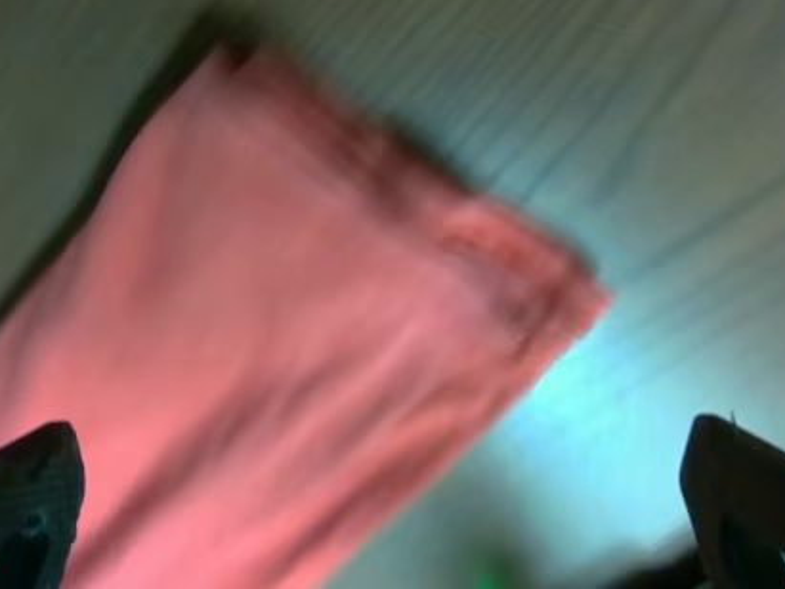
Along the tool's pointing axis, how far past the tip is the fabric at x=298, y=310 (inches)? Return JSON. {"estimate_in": 4.9}
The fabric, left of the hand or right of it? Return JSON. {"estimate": "left"}
